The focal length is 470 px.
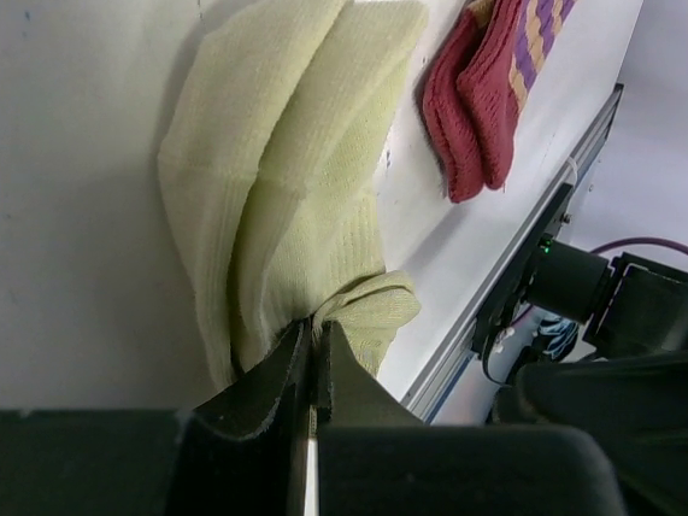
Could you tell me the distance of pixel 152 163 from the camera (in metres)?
0.09

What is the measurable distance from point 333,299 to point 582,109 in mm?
382

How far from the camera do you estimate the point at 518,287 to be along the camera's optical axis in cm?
41.6

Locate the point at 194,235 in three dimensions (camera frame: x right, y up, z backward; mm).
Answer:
(-29, 4, -92)

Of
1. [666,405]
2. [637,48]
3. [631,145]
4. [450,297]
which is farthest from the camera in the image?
[631,145]

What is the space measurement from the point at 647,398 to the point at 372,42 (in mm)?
133

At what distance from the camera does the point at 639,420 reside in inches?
5.51

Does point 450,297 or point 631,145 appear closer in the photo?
point 450,297

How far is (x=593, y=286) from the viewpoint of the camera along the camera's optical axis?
394mm

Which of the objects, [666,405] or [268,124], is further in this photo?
[666,405]

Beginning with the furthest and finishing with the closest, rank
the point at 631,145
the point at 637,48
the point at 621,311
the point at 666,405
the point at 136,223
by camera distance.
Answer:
the point at 631,145
the point at 637,48
the point at 621,311
the point at 666,405
the point at 136,223

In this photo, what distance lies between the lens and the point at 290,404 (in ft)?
0.27

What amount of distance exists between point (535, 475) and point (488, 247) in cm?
31.0

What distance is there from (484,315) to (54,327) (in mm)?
336

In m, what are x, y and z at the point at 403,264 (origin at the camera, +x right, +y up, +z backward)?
(0.026, -0.003, -0.208)

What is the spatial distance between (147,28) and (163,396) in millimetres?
80

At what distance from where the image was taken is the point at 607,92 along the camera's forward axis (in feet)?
1.68

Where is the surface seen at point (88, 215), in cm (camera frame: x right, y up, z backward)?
(-4.4, 0.7, -8.0)

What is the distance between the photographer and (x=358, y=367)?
10.1 centimetres

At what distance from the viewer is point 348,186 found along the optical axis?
11.2 centimetres

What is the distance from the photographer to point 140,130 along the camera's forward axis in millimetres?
82
